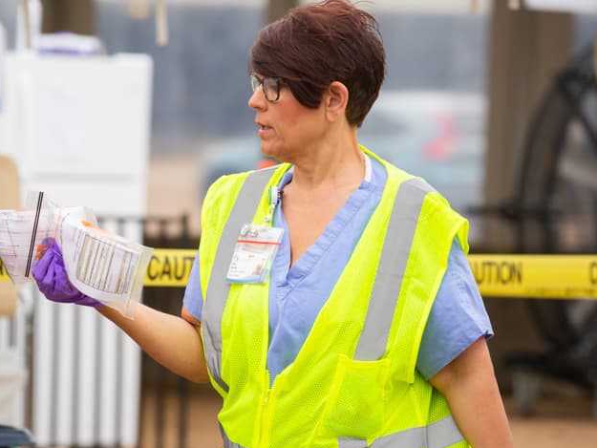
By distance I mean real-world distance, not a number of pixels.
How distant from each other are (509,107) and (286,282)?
1810 cm

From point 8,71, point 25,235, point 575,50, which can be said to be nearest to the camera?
point 25,235

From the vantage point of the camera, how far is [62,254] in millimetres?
5172

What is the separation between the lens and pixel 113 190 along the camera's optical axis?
1596 cm

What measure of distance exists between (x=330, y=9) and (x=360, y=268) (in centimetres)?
52

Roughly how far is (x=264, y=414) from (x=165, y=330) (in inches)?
16.5

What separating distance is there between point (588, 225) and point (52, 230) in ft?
56.9

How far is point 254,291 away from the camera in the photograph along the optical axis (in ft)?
17.7

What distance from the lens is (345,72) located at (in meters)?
5.39

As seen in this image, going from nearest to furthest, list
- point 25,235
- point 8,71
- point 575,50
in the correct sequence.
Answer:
point 25,235 → point 8,71 → point 575,50

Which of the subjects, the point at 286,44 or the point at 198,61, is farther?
the point at 198,61

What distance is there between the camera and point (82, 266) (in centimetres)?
514

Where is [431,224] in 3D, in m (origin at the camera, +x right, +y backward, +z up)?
(0.26, -5.47, 0.00)

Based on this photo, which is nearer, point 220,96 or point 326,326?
point 326,326

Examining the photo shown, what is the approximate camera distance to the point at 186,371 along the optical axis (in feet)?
18.8

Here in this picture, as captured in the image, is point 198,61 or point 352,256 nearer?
point 352,256

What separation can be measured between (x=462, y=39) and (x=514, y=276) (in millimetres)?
13406

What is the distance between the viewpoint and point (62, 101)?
617 inches

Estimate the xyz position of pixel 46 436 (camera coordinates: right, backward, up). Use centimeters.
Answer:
(-149, -1614, -125)

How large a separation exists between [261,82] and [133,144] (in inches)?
413

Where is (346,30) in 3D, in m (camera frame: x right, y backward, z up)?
(0.09, -5.37, 0.38)

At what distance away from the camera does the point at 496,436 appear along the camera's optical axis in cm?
546

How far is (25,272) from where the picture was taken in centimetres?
523
